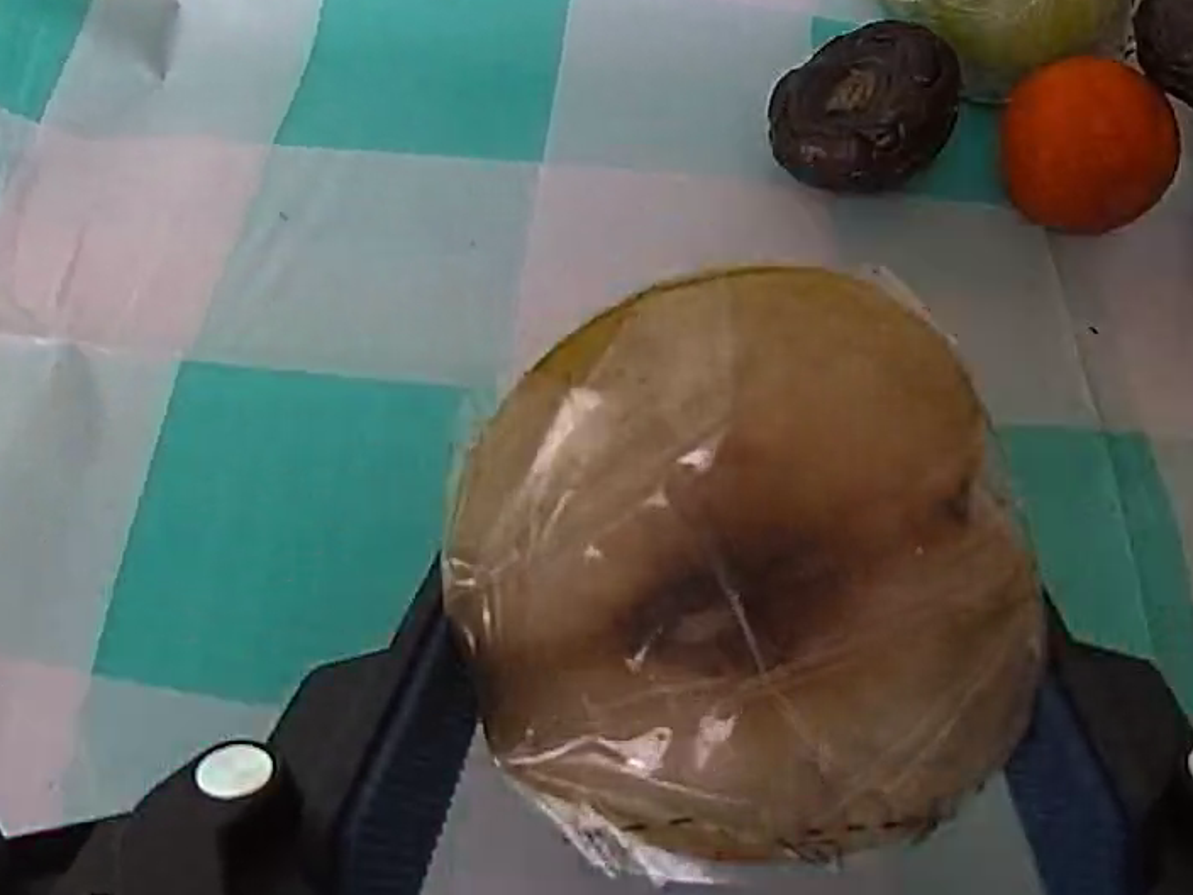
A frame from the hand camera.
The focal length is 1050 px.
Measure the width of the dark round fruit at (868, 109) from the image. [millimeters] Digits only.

37

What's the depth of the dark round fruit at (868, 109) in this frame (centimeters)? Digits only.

19

